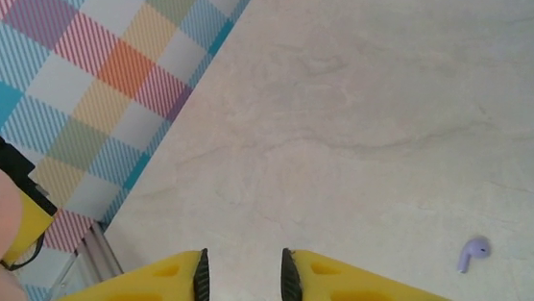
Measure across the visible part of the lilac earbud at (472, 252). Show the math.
True span ~ 3.2 cm
Endpoints: (457, 263), (488, 241)
Span in pixels = sqrt((488 - 457)**2 + (263 - 241)**2) = 38 px
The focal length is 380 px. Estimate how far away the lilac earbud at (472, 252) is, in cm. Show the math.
Distance from the camera = focal length * true span / span in pixels = 380 * 3.2 / 38 = 32.0 cm
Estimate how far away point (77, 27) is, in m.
0.674
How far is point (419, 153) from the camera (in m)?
0.400
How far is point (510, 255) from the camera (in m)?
0.310
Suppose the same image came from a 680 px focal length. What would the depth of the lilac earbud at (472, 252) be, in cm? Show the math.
Distance from the camera = focal length * true span / span in pixels = 680 * 3.2 / 38 = 57.3 cm
